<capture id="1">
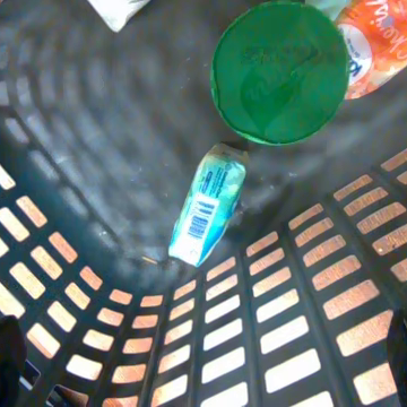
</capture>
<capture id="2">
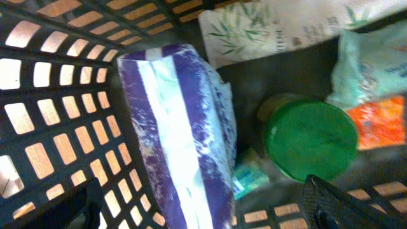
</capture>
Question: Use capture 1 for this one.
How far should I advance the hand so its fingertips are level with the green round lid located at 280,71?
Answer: 4.4 inches.

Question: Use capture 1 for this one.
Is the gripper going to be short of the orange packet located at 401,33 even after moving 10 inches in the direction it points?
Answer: No.

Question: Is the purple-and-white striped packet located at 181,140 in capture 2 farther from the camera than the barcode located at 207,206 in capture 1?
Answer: No.

